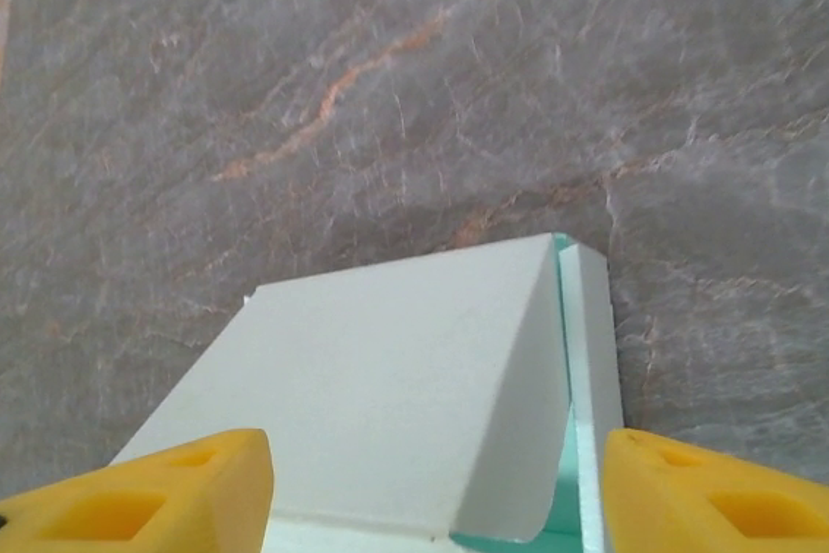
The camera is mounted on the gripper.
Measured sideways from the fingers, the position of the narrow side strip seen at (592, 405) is 5 cm right.
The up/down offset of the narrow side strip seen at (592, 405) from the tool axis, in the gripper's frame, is 5 cm down.
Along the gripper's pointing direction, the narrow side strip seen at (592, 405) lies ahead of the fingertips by 6 cm.
